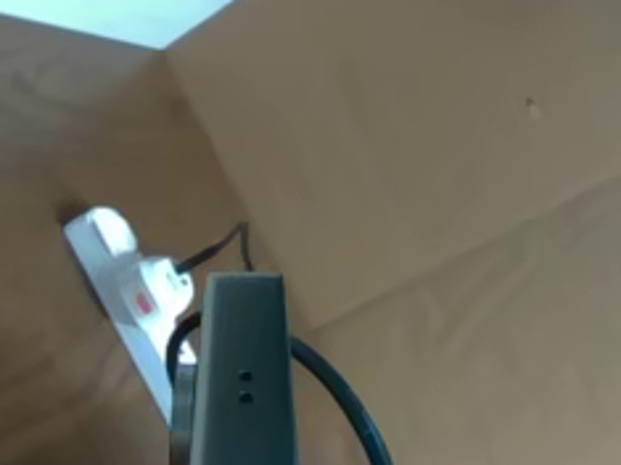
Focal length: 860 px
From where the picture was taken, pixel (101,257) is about 676 millimeters away.
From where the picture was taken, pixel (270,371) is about 93 millimeters away.
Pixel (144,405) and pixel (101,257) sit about 121 millimeters from each other.
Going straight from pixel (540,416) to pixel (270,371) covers 998 millimeters.
